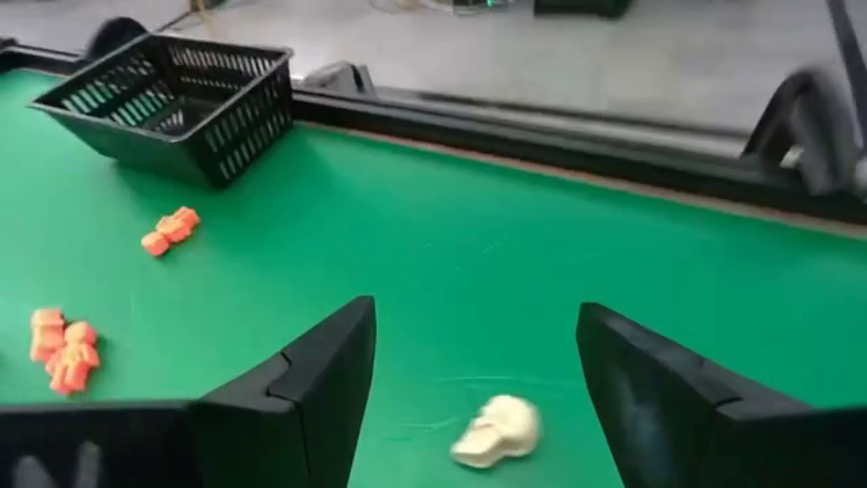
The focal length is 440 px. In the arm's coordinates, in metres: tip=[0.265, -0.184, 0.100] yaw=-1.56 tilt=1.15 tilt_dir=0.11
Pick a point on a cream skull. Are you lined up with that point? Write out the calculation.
Cream skull: at (497, 433)
Spot straight below the gripper: (503, 437)
Error right in the picture: about -0.002 m
Error up in the picture: about 0.001 m
Picture right, in the arm's axes = (cos(yaw), sin(yaw)) = (cos(-1.56), sin(-1.56)) = (0.011, -1.000)
Picture up, in the arm's axes = (-sin(yaw), cos(yaw)) = (1.000, 0.011)
Move = error right * picture right + error up * picture up = -0.002 * (0.011, -1.000) + 0.001 * (1.000, 0.011) = (0.001, 0.002) m
New position = tip + move = (0.265, -0.184) + (0.001, 0.002) = (0.266, -0.182) m
Distance to move = sqrt(0.001^2 + 0.002^2) = 0.002 m
Lined up (within 0.02 m)? 0.002 < 0.02, so yes
